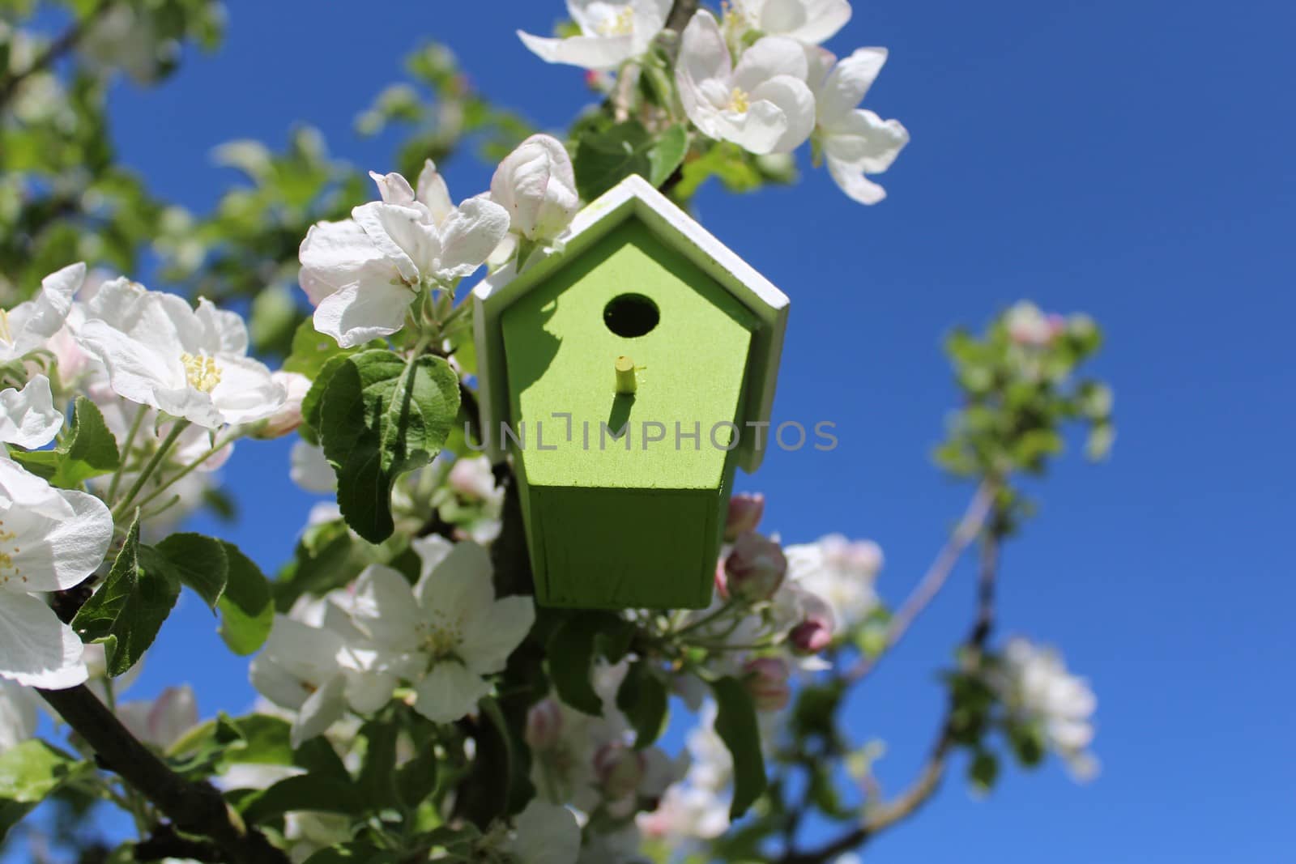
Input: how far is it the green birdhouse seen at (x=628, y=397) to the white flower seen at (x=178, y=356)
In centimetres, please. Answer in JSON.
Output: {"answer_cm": 9}
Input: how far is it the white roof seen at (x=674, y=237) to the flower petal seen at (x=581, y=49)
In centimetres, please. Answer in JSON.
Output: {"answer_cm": 6}
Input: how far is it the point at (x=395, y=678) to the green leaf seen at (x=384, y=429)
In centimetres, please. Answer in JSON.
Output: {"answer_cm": 8}
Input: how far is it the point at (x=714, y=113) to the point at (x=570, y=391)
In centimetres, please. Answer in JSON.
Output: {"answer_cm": 8}
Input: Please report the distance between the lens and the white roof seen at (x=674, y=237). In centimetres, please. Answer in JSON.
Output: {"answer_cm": 34}
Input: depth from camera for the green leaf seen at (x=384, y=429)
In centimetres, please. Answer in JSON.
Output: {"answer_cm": 31}
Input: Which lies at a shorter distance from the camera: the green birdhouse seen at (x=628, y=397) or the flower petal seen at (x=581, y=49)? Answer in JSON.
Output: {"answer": "green birdhouse"}
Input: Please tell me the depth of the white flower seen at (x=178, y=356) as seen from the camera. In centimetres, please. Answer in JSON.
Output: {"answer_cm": 33}
